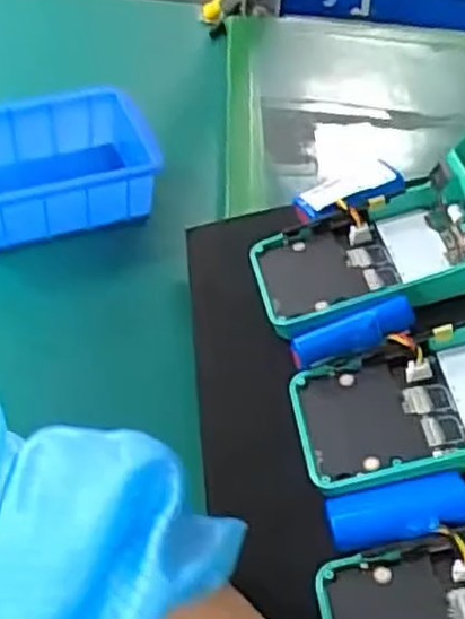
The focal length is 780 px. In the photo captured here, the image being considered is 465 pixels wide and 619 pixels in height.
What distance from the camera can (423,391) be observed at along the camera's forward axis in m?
0.411

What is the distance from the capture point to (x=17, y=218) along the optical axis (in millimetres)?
512

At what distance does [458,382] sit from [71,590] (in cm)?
24.0

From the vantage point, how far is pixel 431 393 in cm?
41.0

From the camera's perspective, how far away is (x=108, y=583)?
10.34 inches

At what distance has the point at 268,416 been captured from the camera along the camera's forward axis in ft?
1.788

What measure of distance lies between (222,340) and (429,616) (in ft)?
0.801

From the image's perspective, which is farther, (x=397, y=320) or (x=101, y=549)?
(x=397, y=320)

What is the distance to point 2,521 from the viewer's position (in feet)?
0.863

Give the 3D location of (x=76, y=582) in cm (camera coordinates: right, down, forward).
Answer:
(-5.3, 9.2, 25.6)

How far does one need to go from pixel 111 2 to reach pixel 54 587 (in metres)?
0.598

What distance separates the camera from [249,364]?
53.4 centimetres

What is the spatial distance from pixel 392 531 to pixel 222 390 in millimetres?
221

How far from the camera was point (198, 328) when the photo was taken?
0.544 meters

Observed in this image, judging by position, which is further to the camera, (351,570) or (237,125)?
(237,125)

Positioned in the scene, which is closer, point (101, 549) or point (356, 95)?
point (101, 549)

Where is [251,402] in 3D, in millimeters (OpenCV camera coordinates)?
(13, 66, 547)

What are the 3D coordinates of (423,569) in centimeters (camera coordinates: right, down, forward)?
(8.8, 12.0, 35.3)

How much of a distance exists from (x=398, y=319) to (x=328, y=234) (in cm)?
8.7

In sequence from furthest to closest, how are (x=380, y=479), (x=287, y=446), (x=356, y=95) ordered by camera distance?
1. (x=356, y=95)
2. (x=287, y=446)
3. (x=380, y=479)

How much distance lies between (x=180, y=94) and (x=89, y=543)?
21.68 inches

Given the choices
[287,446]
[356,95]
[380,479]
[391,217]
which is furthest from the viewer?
[356,95]

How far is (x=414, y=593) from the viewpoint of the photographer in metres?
0.350
